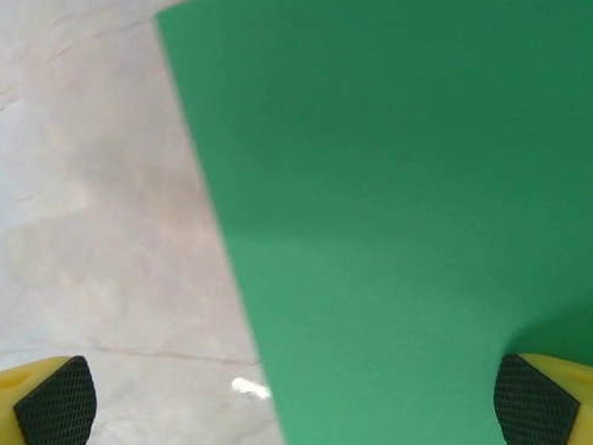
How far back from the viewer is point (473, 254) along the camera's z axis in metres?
0.089

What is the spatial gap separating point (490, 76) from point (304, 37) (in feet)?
0.110

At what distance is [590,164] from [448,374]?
2.02 inches

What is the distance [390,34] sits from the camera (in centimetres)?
8.0

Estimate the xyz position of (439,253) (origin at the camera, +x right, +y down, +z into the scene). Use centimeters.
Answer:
(2.8, 0.6, 9.2)

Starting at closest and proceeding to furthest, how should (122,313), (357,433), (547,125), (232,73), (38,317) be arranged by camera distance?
(547,125)
(232,73)
(357,433)
(122,313)
(38,317)

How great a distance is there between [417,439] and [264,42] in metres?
0.095

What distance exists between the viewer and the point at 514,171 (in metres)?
0.080

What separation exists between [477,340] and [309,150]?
0.051 metres

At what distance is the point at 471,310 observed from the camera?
9.3 centimetres

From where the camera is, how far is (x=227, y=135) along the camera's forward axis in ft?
0.334

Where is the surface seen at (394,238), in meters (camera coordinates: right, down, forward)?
(0.020, 0.003, 0.094)

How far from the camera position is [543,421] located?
8.0cm

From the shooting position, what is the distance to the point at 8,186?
143mm

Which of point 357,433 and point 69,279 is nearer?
point 357,433

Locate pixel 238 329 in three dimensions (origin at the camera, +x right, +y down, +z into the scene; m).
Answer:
(-0.015, 0.028, 0.123)

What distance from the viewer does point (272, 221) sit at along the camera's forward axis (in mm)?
105

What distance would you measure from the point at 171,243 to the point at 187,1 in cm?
5.9

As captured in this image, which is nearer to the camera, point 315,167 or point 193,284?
point 315,167

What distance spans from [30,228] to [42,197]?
0.015m

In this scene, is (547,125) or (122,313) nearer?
(547,125)

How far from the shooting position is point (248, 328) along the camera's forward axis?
12.2 cm

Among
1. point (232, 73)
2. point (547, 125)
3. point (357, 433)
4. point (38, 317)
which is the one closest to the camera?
point (547, 125)
